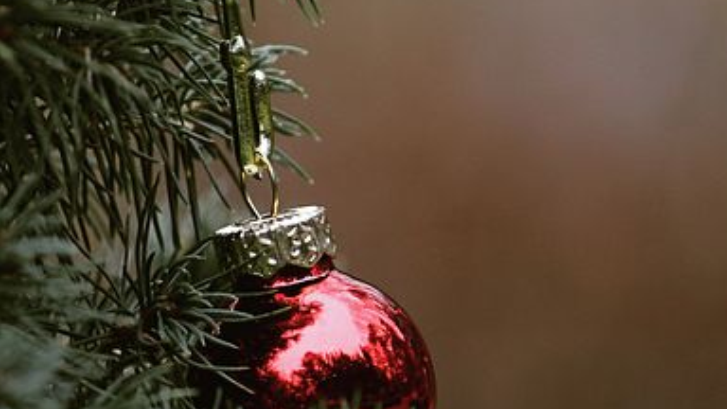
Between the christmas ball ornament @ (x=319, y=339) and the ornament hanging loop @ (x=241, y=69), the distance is 44 mm.
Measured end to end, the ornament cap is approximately 18 mm.
